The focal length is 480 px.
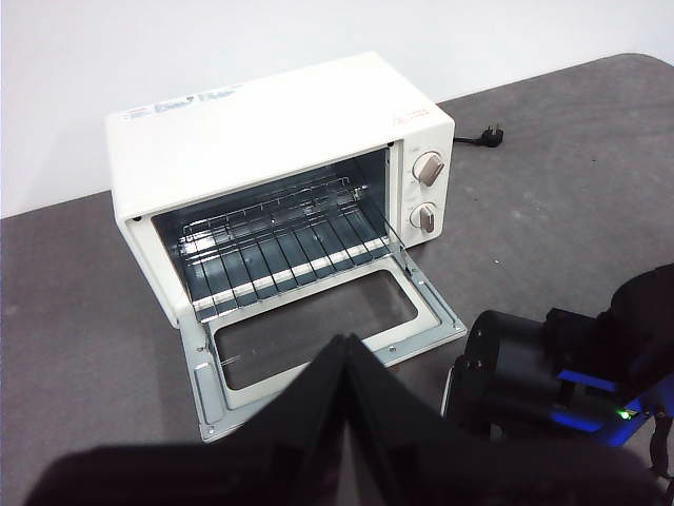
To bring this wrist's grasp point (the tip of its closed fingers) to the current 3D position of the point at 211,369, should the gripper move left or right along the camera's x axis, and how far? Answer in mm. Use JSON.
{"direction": "left", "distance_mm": 142}

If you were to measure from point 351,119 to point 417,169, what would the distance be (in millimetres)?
93

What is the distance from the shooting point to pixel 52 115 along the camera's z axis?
703 mm

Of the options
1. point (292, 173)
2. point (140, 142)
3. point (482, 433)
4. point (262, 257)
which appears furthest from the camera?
point (262, 257)

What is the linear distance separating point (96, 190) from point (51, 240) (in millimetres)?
121

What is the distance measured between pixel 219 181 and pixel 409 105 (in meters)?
0.230

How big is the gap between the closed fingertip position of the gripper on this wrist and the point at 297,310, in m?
0.491

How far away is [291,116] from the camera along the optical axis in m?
0.542

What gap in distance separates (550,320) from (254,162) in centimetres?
31.1

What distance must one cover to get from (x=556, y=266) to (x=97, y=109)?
69.6 cm

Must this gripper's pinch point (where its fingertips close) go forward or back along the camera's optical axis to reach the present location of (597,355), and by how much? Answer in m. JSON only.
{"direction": "forward", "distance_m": 0.171}

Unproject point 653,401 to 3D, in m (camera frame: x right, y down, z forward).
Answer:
(0.182, 0.087, 0.283)

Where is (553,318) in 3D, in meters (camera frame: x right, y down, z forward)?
(0.139, 0.043, 0.321)

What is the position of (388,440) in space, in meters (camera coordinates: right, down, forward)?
(0.007, 0.030, 0.078)

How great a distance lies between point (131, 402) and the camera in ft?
1.754

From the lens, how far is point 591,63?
1.015 meters

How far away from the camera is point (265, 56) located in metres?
0.762

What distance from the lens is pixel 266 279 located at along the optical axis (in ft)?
1.911

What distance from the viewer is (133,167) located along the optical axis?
490 mm

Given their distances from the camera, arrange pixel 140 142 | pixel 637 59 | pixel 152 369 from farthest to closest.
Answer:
pixel 637 59, pixel 152 369, pixel 140 142

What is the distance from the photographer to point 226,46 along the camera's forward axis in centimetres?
73.0

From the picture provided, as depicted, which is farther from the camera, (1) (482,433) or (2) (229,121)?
(2) (229,121)

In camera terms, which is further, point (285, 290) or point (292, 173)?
point (285, 290)

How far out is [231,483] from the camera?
52 mm

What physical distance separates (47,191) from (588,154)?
0.886 metres

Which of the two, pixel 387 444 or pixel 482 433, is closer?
pixel 387 444

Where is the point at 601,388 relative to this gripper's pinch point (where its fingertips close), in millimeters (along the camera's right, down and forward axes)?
(158, 54, 175)
